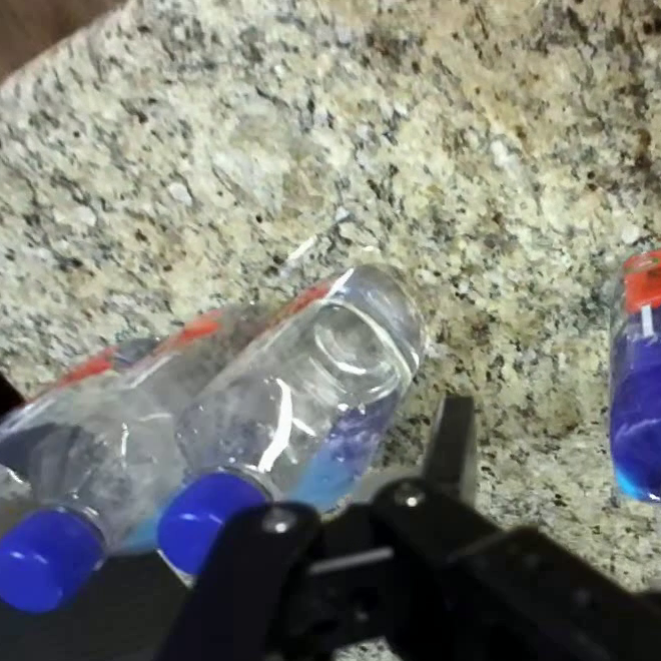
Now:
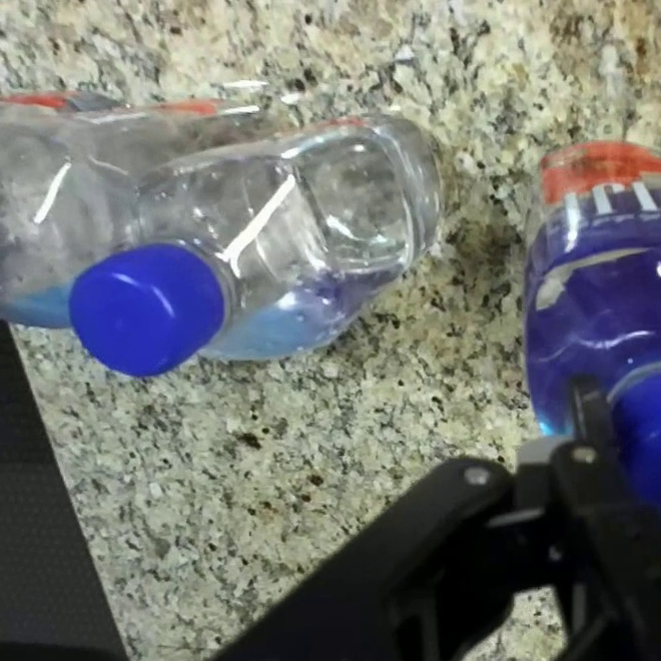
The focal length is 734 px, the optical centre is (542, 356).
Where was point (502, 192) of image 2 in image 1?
[463, 287]
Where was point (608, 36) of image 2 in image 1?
[490, 135]
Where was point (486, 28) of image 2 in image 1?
[394, 169]
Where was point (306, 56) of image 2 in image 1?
[269, 246]
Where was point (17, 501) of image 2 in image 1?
hidden
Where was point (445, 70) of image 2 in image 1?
[377, 213]
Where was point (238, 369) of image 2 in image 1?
hidden
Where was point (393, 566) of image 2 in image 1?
on the gripper
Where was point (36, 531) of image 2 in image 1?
out of view
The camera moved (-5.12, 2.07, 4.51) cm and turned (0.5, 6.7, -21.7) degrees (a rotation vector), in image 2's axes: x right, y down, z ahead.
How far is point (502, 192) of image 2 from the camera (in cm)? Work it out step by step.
Same point in image 1: (463, 287)
Lens distortion: small
Without the rotation = (463, 287) rotated by (-0.5, -6.7, 21.7) degrees = (408, 251)
Disparity in x = 408 - 502 = -94 px
Pixels from centre = 408 - 542 = -134 px
Depth = (focal length · move right - pixels from centre · move ahead) / disparity = (734 · (-5.12) - (-134) · 4.51) / (-94) = (-3758.08 - (-604.34)) / (-94) = -3153.74 / (-94) = 33.6 cm
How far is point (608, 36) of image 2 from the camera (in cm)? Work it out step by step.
Same point in image 1: (490, 135)
Lens distortion: small
Without the rotation = (490, 135) rotated by (-0.5, -6.7, 21.7) degrees = (490, 120)
Disparity in x = 490 - 608 = -118 px
Pixels from centre = 490 - 542 = -52 px
Depth = (focal length · move right - pixels from centre · move ahead) / disparity = (734 · (-5.12) - (-52) · 4.51) / (-118) = (-3758.08 - (-234.52)) / (-118) = -3523.56 / (-118) = 29.9 cm
